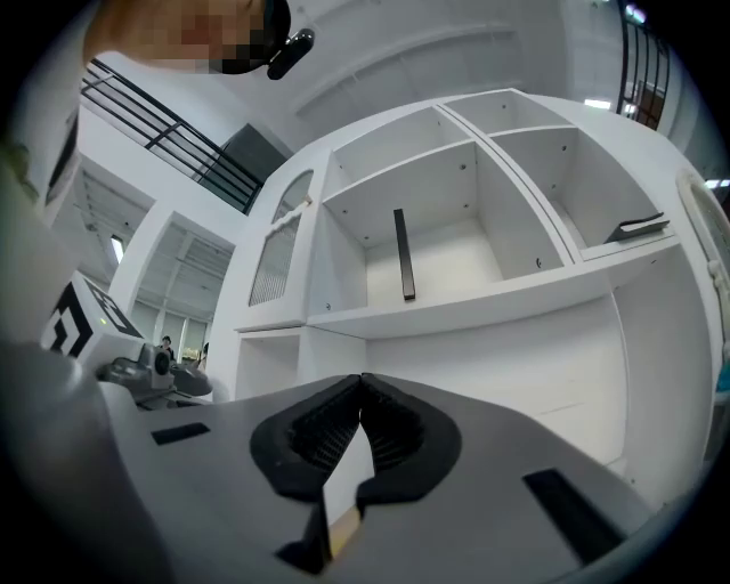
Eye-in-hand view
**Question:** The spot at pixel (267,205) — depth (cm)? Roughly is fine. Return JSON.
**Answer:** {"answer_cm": 154}

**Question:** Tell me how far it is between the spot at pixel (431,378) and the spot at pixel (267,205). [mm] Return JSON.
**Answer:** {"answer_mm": 1970}

